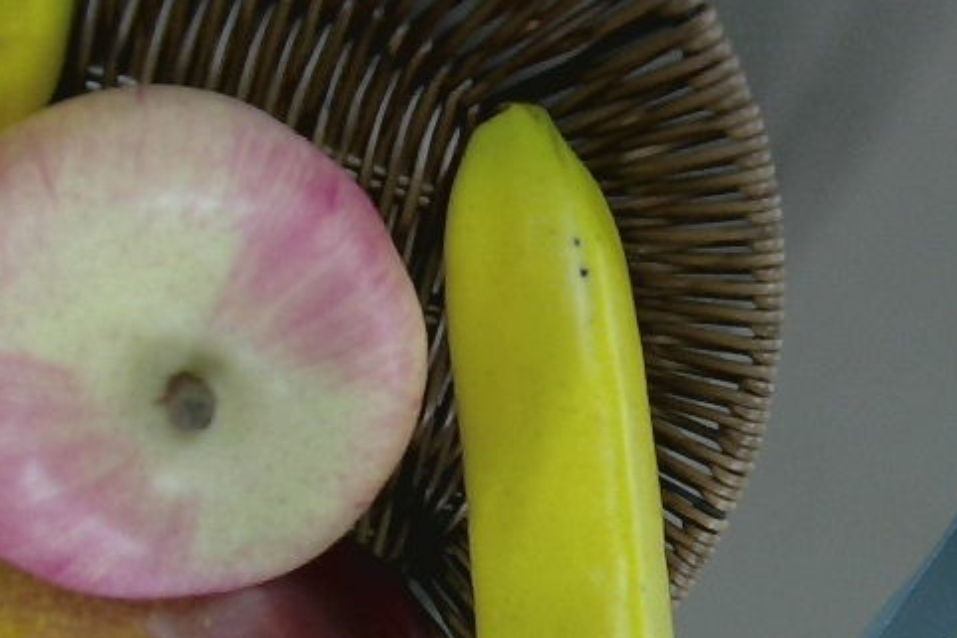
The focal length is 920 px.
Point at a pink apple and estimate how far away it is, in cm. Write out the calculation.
Pixel: (160, 340)
Edges: (56, 105), (247, 583)
Apparent span = √((247 − 56)² + (583 − 105)²) = 515 px
Real span ≈ 8.0 cm
Distance from the camera = focal length × real span ÷ apparent span = 920 × 8.0 ÷ 515 = 14.3 cm
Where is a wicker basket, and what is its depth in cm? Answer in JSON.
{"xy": [381, 42], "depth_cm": 18.0}
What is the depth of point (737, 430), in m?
0.203
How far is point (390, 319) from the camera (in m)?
0.148
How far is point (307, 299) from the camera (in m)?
0.138
